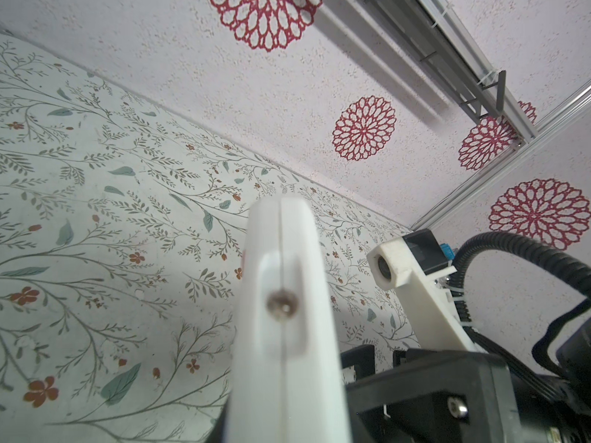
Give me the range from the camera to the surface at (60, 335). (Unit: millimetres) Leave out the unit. 203
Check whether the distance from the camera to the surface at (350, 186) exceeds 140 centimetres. no
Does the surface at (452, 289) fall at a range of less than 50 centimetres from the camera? yes
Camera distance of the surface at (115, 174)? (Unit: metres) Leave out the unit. 0.329
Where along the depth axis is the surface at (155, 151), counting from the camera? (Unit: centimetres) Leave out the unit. 40.0
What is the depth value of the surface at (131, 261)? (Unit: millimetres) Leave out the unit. 274
